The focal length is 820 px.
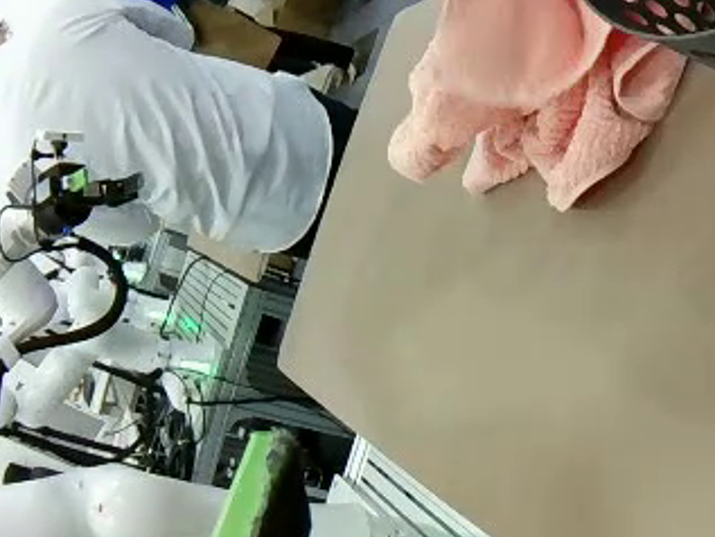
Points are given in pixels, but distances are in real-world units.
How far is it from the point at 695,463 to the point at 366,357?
0.537 meters

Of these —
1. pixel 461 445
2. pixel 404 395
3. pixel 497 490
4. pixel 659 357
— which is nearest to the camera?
pixel 659 357

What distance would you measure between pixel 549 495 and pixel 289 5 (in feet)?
12.194

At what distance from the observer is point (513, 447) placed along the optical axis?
0.662m

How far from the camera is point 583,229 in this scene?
664mm

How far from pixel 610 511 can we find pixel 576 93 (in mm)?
337

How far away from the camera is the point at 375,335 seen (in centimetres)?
98.0

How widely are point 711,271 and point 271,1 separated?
3.806 metres

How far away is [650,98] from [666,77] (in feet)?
0.073

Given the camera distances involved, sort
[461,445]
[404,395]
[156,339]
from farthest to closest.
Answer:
[156,339], [404,395], [461,445]

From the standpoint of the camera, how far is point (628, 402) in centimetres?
55.7

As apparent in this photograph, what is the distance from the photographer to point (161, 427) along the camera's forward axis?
248.6cm

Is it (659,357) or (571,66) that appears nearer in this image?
(659,357)

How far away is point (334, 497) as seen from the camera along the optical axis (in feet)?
4.134

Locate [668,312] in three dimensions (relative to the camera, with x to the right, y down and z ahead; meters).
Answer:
(0.217, 0.032, 0.544)

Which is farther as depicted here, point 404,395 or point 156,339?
point 156,339

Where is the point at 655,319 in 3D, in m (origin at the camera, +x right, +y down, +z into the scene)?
(0.211, 0.038, 0.554)

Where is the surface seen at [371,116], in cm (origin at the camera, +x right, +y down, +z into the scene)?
(1.8, -23.0, 122.6)

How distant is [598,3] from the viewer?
0.367 metres

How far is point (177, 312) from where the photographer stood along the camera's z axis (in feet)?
9.243

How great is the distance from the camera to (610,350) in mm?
589

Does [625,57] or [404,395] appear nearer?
[625,57]

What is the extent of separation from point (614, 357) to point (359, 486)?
0.703 m
